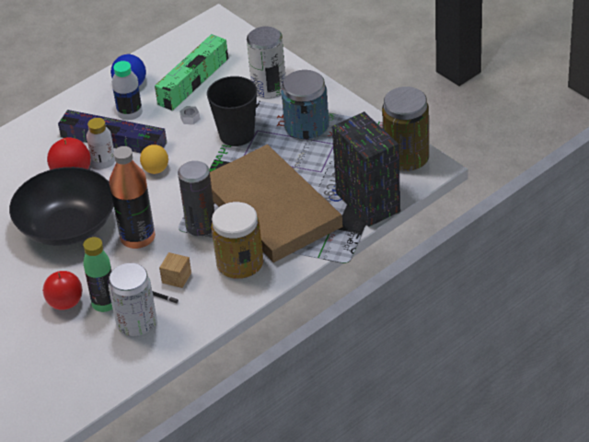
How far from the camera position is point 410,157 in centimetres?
295.2

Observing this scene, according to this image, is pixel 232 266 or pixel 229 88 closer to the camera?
pixel 232 266

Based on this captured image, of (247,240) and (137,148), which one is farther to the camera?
(137,148)

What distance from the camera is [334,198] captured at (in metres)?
2.944

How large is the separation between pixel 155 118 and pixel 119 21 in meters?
1.570

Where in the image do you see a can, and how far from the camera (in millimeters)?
(196,197), 2828 millimeters

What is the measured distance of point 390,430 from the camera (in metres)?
2.471

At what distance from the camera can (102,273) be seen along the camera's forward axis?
2.728 m

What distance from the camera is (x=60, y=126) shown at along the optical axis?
10.131 ft

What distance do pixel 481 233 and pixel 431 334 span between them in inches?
6.52

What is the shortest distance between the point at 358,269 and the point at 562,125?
0.700m

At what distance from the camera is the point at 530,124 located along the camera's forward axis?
166.63 inches

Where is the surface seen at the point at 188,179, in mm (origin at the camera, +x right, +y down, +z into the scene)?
(-175, -69, 2805)

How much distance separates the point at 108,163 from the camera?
3035 millimetres

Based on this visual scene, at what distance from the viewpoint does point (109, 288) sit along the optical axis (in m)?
2.698

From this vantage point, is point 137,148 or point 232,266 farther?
point 137,148

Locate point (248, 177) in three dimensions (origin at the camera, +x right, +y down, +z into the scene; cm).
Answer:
(-8.1, -7.6, 295.3)

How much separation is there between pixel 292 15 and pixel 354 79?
1.086ft
